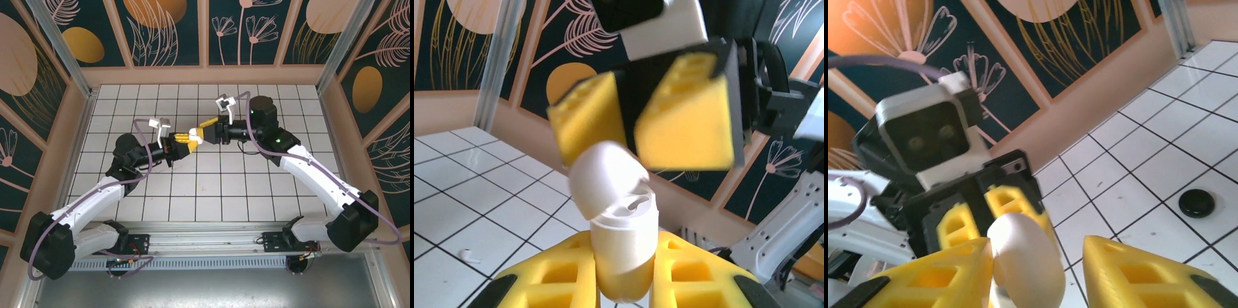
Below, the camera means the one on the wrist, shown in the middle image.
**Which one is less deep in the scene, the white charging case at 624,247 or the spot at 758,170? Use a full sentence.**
Of the spot at 758,170 and the white charging case at 624,247, the one nearer the lens is the white charging case at 624,247.

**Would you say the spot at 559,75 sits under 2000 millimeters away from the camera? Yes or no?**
yes

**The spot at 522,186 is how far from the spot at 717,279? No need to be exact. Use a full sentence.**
A string stretched from the spot at 717,279 to the spot at 522,186 would measure 621 millimeters.

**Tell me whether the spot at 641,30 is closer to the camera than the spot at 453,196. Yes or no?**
yes

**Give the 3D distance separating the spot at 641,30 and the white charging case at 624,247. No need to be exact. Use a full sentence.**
The vector from the spot at 641,30 to the white charging case at 624,247 has a length of 129 millimeters.

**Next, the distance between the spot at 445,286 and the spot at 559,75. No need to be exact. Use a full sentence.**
Going straight from the spot at 445,286 to the spot at 559,75 covers 586 millimeters.

